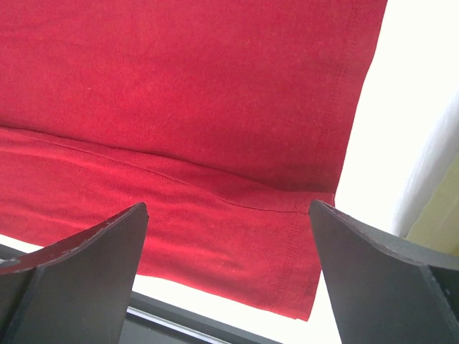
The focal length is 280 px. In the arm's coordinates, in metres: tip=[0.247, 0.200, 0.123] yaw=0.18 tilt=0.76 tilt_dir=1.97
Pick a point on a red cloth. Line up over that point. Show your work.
Red cloth: at (206, 110)
Going straight down, the gripper lands at: (250, 185)
Offset right in the picture: about -0.040 m
Offset up in the picture: about 0.065 m
Picture right, in the arm's axes = (cos(yaw), sin(yaw)) = (cos(0.18), sin(0.18)) = (0.984, 0.179)
Picture up, in the arm's axes = (-sin(yaw), cos(yaw)) = (-0.179, 0.984)
Move = offset right * picture right + offset up * picture up = -0.040 * (0.984, 0.179) + 0.065 * (-0.179, 0.984) = (-0.051, 0.057) m
New position = tip + move = (0.247, 0.200) + (-0.051, 0.057) = (0.196, 0.257) m
Distance to move = sqrt((-0.051)^2 + 0.057^2) = 0.076 m
Lined up before the move (within 0.02 m)? 0.076 >= 0.02, so no
